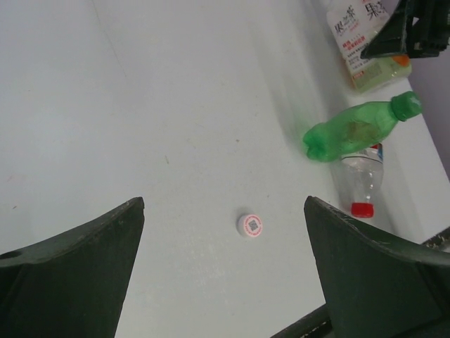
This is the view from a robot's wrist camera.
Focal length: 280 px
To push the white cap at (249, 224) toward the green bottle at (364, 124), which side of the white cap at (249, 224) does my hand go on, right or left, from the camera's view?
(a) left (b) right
(a) left
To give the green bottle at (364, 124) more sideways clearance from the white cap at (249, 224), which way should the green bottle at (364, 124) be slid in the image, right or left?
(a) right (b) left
(a) right
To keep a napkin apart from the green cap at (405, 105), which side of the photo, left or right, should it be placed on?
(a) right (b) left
(b) left
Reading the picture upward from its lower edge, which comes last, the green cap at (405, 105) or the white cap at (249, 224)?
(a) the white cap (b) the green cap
(b) the green cap
